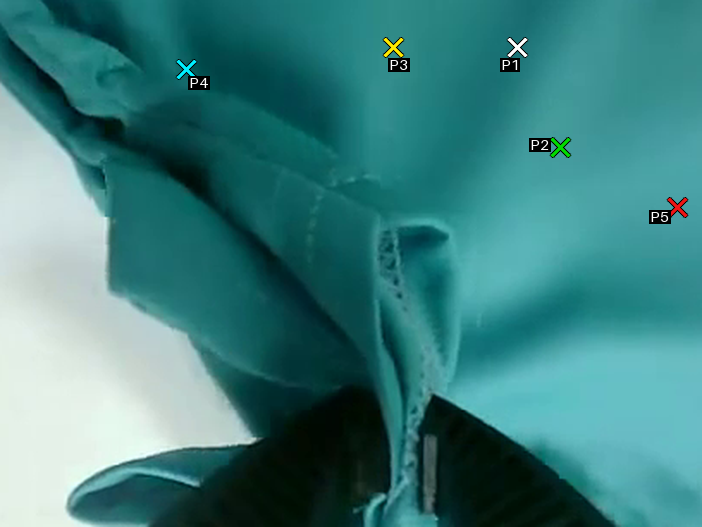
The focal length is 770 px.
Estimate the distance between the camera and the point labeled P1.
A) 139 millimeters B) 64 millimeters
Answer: A
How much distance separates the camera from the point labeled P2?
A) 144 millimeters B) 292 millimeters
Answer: A
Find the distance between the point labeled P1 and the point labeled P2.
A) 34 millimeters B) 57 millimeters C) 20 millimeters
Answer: C
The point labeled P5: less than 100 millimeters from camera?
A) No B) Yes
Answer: A
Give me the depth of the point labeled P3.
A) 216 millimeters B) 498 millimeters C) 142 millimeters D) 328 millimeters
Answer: C
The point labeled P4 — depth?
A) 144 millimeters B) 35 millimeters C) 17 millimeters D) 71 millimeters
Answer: A
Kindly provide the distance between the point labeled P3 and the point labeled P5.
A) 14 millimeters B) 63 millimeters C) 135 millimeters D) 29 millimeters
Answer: B
